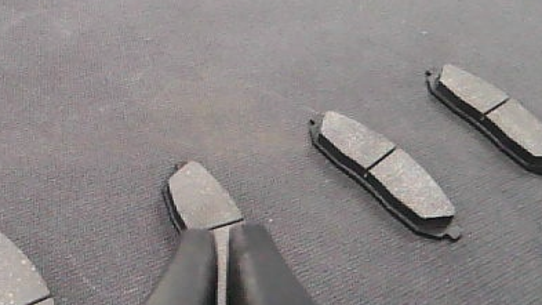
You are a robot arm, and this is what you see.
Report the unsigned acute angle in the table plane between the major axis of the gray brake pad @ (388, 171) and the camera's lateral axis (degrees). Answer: Around 46 deg
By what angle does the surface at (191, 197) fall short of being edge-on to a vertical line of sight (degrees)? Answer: Around 89 deg
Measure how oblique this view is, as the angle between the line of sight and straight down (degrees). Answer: Around 44 deg
